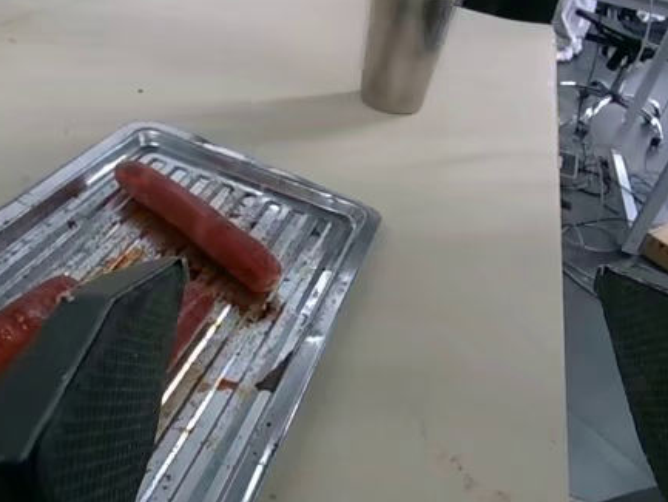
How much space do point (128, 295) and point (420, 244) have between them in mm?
226

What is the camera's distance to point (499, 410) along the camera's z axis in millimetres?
221

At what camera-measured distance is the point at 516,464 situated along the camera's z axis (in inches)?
8.04

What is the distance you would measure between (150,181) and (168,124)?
91mm

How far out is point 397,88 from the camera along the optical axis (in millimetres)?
429

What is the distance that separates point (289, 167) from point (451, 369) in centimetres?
15.5

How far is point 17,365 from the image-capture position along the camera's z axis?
6.5cm

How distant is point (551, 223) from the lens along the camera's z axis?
1.114 feet

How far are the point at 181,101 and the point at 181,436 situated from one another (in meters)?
0.25

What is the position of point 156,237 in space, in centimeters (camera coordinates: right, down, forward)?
(-7.7, -0.6, 26.4)

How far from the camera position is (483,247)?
11.94 inches

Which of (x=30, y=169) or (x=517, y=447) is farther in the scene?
(x=30, y=169)

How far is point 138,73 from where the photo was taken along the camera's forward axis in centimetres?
41.0

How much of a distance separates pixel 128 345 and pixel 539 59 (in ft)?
2.11

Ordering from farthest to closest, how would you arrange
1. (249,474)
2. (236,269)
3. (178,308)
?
1. (236,269)
2. (249,474)
3. (178,308)

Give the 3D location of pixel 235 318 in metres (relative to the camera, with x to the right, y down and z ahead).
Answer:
(-0.038, 0.026, 0.233)

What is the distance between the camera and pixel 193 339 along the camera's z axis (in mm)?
222

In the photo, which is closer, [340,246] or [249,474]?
[249,474]

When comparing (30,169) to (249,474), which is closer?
(249,474)

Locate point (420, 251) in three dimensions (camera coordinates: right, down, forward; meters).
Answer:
(0.040, 0.000, 0.290)

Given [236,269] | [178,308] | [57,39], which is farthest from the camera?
[57,39]

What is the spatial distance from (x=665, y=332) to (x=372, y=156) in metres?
0.30

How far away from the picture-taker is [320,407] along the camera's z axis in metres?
0.20
